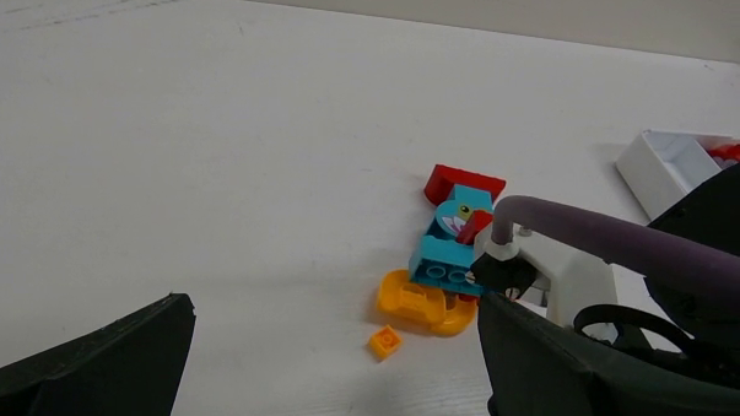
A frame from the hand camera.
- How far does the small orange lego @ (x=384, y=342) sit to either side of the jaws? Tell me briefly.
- Looks like 28 mm to the right.
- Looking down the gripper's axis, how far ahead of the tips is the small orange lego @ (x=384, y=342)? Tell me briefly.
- Still 70 mm.
